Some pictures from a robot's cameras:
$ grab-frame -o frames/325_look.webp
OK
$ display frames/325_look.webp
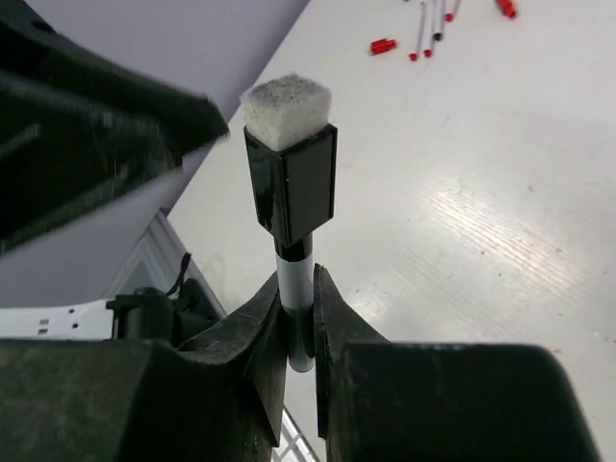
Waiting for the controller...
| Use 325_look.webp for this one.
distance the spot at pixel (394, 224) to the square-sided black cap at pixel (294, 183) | 37 cm |
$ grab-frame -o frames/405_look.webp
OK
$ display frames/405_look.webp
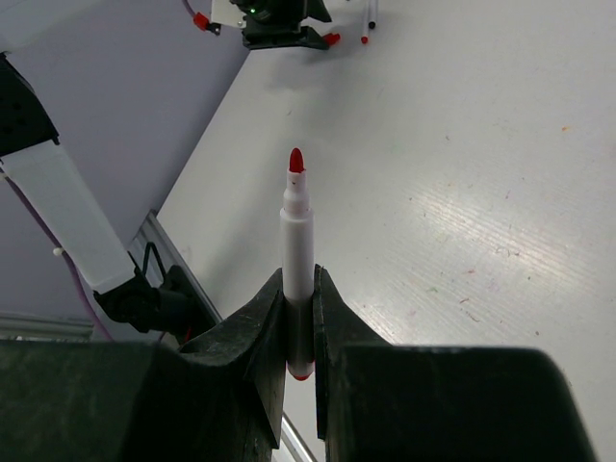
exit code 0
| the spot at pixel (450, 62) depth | 43 cm |
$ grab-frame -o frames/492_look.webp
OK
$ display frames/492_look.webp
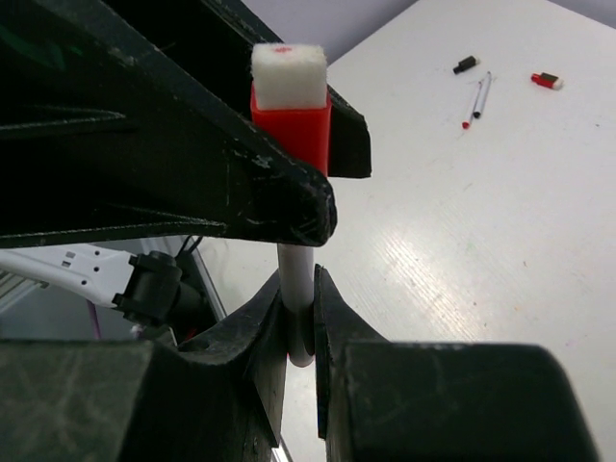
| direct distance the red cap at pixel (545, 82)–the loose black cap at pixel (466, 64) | 12 cm |
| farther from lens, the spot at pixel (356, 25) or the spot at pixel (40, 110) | the spot at pixel (356, 25) |
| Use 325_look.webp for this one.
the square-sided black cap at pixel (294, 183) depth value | 8 cm |
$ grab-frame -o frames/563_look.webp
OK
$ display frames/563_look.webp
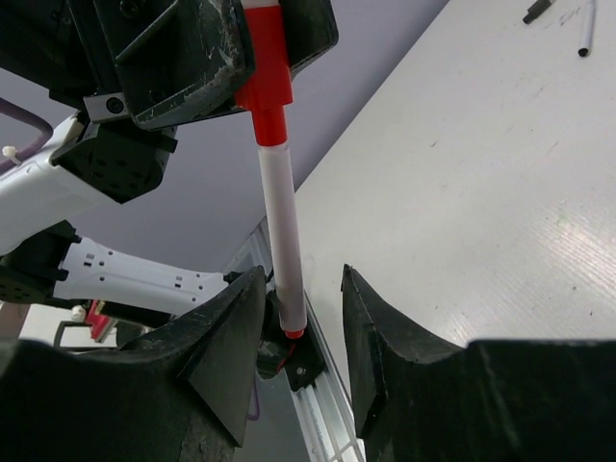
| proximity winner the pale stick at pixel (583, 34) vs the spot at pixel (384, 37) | the pale stick at pixel (583, 34) |
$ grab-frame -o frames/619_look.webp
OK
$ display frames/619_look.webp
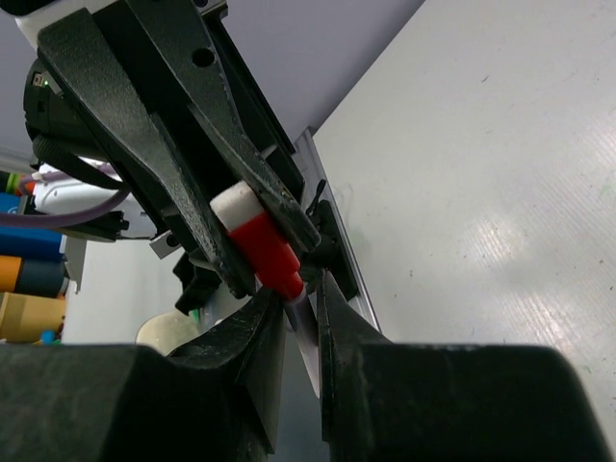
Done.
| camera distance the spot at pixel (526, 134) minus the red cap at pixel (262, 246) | 35 cm |
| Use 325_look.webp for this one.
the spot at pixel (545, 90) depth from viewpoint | 38 cm |
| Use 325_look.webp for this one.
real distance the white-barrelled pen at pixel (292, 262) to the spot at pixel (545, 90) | 39 cm |
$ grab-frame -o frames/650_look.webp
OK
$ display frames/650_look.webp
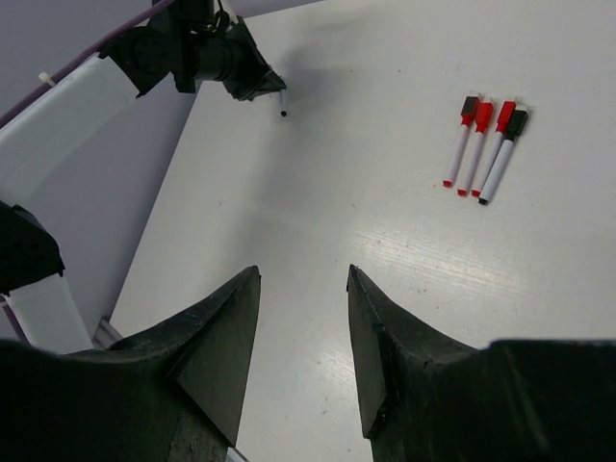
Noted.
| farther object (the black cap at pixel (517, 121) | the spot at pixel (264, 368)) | the spot at pixel (264, 368) |
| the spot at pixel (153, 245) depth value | 76 cm |
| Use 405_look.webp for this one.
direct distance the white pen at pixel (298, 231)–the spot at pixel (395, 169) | 36 cm |
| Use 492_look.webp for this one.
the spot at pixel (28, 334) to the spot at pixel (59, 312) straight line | 7 cm |
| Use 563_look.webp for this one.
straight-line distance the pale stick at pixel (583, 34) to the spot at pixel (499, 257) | 28 cm |
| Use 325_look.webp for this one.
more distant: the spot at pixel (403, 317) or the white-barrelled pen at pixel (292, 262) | the spot at pixel (403, 317) |
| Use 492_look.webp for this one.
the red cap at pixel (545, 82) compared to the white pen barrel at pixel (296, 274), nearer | the white pen barrel |
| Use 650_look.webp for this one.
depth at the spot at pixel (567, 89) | 38 cm |
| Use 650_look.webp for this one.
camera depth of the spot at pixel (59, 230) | 71 cm |
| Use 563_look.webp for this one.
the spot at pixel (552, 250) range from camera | 38 cm |
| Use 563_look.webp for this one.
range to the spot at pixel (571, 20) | 46 cm |
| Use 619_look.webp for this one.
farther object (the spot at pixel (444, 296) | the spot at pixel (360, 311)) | the spot at pixel (360, 311) |
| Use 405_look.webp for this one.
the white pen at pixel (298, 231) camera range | 10 cm |
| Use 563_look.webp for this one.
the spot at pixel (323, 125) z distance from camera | 76 cm |
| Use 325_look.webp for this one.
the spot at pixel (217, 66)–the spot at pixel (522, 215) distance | 54 cm |
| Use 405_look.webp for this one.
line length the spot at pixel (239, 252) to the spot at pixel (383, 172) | 26 cm |
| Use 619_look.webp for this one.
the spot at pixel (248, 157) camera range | 11 cm |
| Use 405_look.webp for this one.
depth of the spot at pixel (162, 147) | 75 cm |
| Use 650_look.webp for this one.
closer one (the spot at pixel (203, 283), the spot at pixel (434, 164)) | the spot at pixel (434, 164) |
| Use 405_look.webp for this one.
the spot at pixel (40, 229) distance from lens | 69 cm |
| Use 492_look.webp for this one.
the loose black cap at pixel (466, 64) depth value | 59 cm |
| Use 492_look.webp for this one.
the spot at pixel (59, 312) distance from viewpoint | 67 cm |
